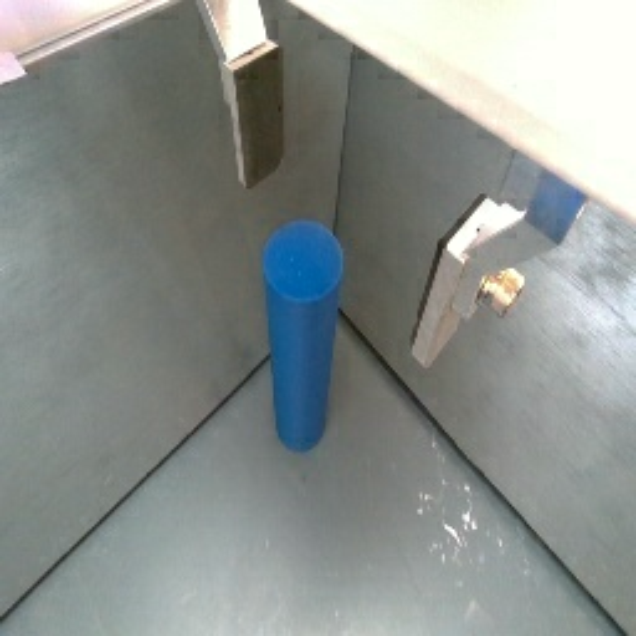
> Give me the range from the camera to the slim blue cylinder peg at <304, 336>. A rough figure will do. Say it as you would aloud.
twenty centimetres
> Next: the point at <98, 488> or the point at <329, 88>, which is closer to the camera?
the point at <98, 488>
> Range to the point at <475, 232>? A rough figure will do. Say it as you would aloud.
ten centimetres
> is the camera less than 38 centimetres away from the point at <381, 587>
yes
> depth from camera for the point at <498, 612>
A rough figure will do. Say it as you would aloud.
twenty-six centimetres
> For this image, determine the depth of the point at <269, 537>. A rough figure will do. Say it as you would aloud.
twenty-eight centimetres
